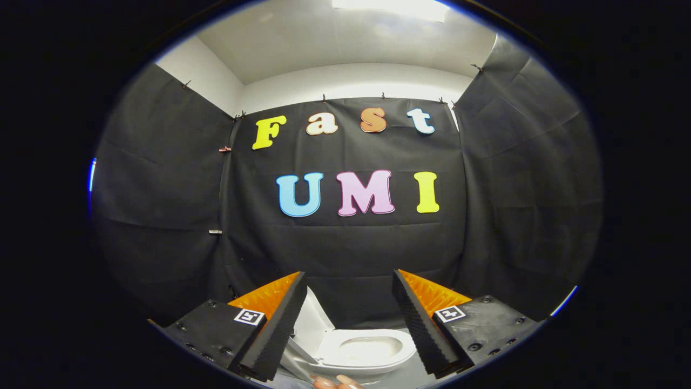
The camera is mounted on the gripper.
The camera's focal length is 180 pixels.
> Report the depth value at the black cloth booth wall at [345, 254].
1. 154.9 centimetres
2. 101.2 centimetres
2
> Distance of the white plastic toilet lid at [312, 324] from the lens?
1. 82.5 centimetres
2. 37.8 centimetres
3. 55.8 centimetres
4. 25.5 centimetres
3
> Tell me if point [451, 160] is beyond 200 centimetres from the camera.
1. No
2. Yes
1
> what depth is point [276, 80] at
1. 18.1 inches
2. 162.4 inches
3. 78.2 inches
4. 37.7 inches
3
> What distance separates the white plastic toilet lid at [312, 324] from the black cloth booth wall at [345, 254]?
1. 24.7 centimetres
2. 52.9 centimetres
2
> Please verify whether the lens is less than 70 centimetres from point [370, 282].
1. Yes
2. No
2
